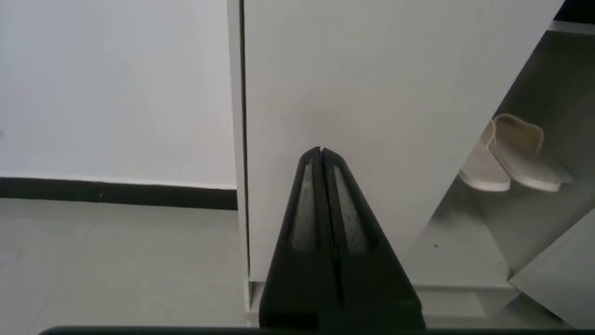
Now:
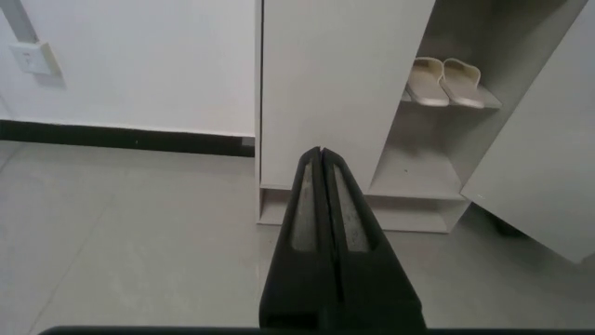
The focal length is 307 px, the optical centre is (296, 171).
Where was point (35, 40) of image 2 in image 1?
out of view
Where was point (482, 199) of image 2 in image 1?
[544, 297]
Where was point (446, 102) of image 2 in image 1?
[507, 186]
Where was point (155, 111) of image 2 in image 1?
[121, 161]
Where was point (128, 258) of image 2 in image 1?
out of view
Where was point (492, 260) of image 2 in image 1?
out of view
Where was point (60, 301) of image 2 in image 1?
out of view
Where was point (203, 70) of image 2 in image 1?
[176, 115]
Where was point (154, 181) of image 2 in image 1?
[119, 249]
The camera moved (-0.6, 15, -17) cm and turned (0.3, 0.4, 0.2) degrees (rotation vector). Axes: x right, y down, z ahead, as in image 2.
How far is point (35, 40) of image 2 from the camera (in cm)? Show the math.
Match in image 1: out of view, so can't triangulate
Estimated depth ~ 72.6 cm
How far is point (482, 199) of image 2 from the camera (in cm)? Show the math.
Match in image 1: (544, 297)
Lens distortion: small
Corrected for the turn = (544, 297) rotated by (-0.3, -0.4, -0.2) degrees = (541, 297)
Parallax in y = 297 - 199 = 98 px
Pixels from centre = 297 - 171 = 126 px
Depth = (focal length * move down - pixels from centre * move ahead) / parallax = (307 * 15 - 126 * (-17)) / 98 = (4605 - (-2142)) / 98 = 6747 / 98 = 68.8 cm
